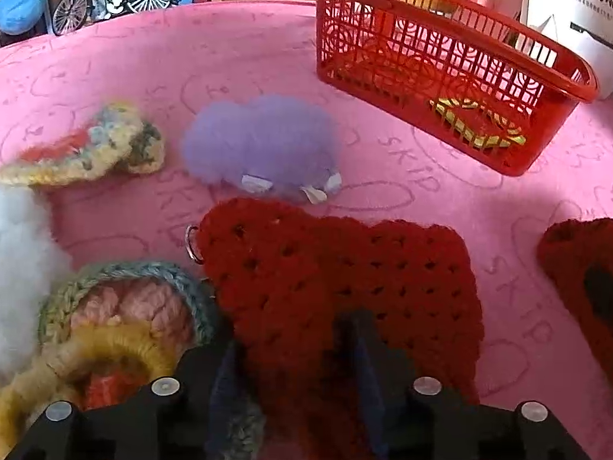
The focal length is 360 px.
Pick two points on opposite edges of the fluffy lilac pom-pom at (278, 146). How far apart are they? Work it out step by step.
Physical size ≈ 7.4 cm
Edge pixels: (185, 132), (339, 156)
Size in the image = √((339 - 185)² + (156 - 132)²) = 156 px
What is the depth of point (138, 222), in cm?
15.5
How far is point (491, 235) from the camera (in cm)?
17.7
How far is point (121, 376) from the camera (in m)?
0.091
